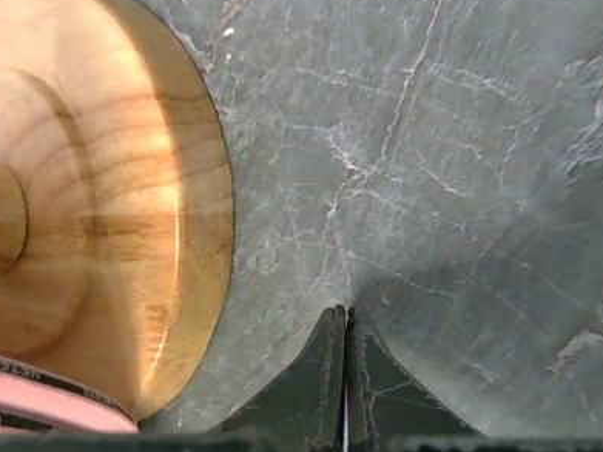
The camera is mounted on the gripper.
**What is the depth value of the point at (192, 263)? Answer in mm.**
167

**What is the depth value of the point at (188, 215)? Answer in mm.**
164

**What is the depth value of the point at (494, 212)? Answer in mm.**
133

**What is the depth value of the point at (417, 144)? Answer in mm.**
143

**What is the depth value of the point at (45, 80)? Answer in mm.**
188

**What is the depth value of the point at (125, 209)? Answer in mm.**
170

